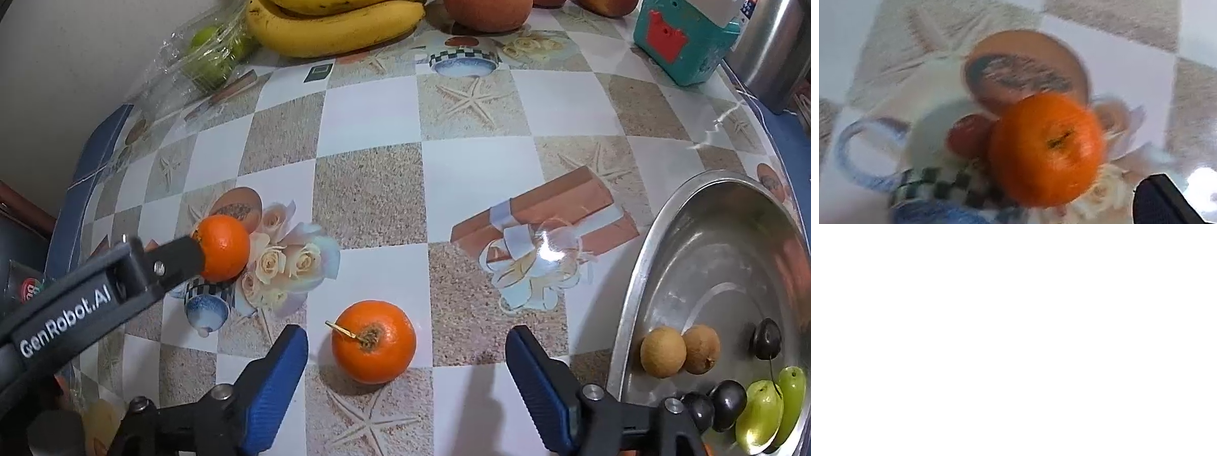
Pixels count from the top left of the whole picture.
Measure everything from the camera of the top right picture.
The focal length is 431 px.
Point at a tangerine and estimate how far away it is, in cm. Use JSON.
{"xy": [1046, 148], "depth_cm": 13.0}
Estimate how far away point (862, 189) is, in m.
0.151
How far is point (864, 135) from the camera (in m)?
0.158
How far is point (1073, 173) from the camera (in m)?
0.130
